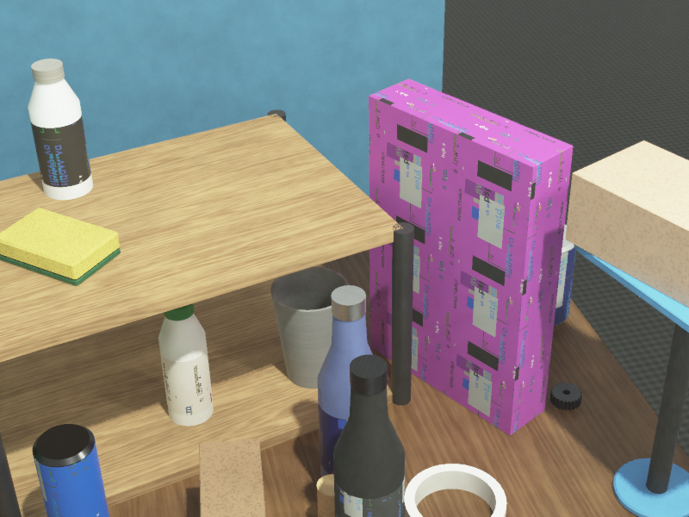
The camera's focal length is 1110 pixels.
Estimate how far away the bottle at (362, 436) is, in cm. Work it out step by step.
True span ≈ 4.8 cm
Opposite edges: (339, 436), (398, 436)
Span in the image = 398 − 339 = 59 px
Depth = focal length × true span / span in the image = 1110 × 4.8 / 59 = 90.3 cm
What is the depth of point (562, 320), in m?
1.30
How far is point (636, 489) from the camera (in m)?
1.07
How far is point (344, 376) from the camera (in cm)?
98.3
